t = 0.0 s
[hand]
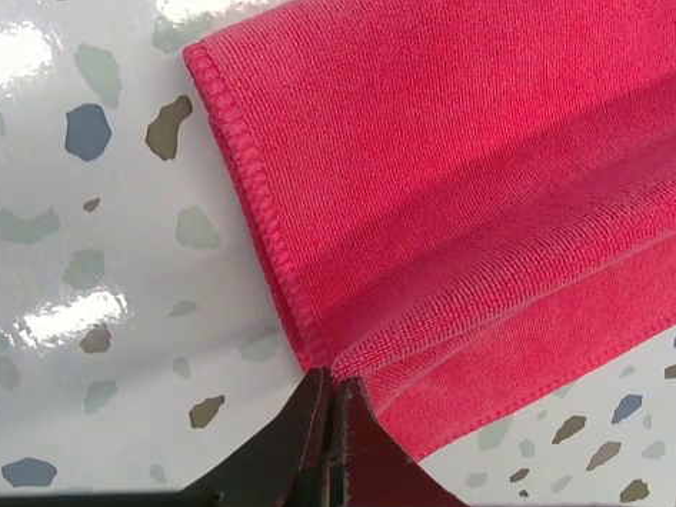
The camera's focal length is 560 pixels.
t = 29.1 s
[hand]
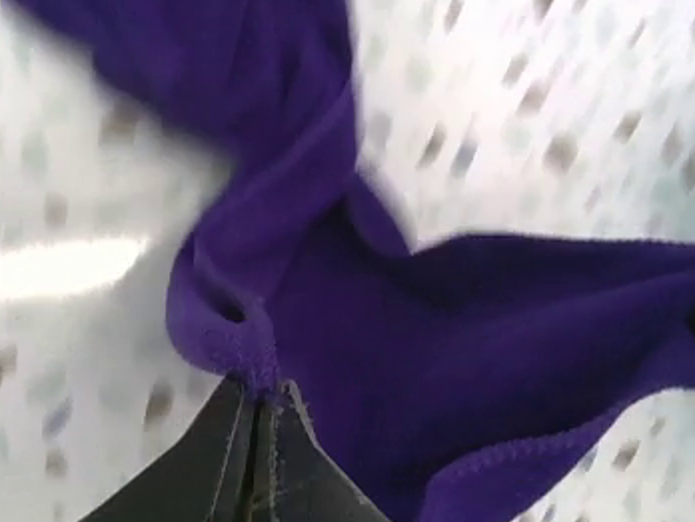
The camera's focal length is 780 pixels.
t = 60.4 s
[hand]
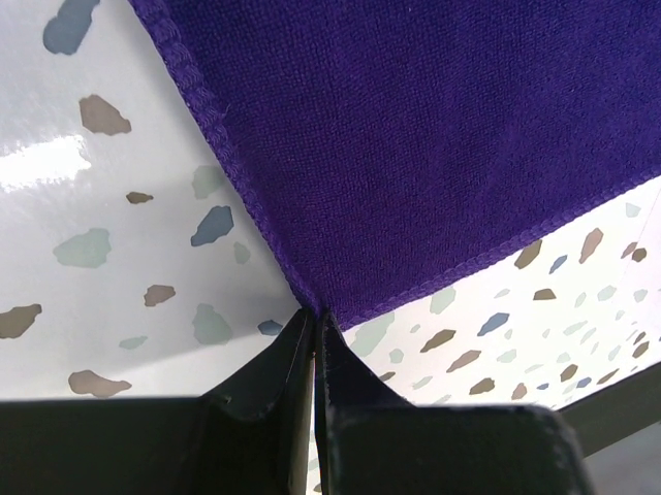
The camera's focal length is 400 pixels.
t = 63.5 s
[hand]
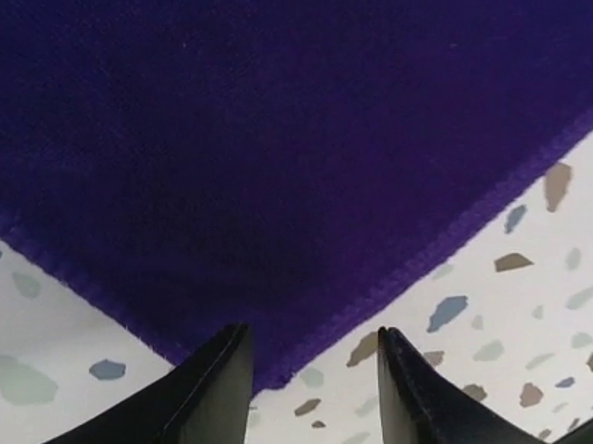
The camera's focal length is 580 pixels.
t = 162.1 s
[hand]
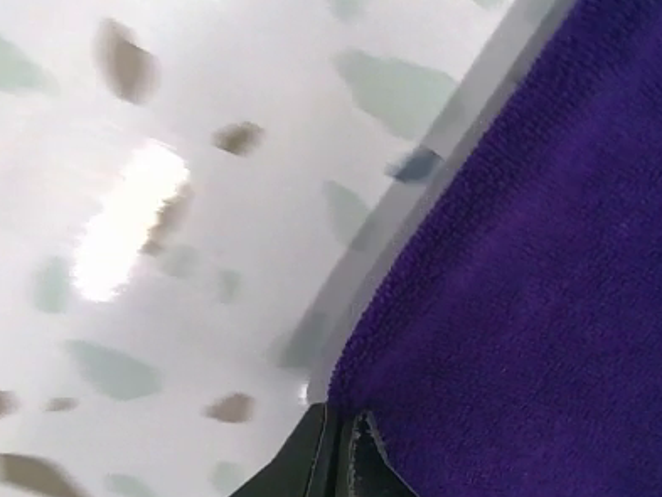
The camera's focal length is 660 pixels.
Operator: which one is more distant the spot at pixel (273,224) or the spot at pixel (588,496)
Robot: spot at pixel (588,496)
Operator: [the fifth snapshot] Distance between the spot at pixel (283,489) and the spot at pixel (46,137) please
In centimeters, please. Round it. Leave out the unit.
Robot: 9
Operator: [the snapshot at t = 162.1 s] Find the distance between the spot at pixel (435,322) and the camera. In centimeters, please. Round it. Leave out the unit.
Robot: 15
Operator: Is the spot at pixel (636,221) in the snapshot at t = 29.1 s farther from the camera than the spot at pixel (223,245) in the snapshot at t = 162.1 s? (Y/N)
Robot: Y.
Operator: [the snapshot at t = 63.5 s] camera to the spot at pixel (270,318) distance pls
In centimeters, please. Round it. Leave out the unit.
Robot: 17
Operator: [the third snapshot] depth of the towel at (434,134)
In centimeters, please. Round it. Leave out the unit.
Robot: 13
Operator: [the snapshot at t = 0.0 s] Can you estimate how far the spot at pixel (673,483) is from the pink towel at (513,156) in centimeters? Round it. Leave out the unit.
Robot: 22
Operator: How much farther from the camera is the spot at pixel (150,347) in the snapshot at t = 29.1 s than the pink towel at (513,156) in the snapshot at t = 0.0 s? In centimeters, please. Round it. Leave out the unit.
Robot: 19
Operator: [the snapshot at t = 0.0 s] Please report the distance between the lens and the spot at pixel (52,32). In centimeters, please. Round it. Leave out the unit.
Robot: 15
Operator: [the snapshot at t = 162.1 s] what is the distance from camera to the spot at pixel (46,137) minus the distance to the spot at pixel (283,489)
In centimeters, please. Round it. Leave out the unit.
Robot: 5
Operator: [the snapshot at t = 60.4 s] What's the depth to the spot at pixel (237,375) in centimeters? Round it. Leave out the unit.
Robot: 9
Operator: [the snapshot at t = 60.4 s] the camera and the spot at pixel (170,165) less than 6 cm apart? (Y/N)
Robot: N.
